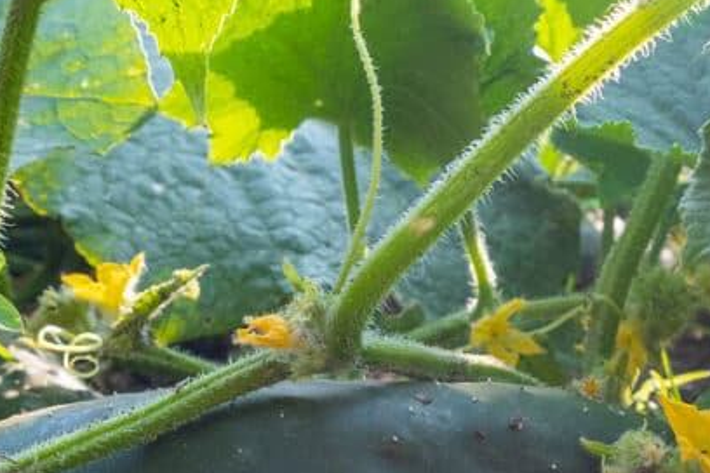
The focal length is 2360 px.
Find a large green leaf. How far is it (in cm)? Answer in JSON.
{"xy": [279, 221], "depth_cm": 60.3}
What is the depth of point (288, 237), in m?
0.601
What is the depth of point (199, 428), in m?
0.496
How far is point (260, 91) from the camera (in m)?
0.530
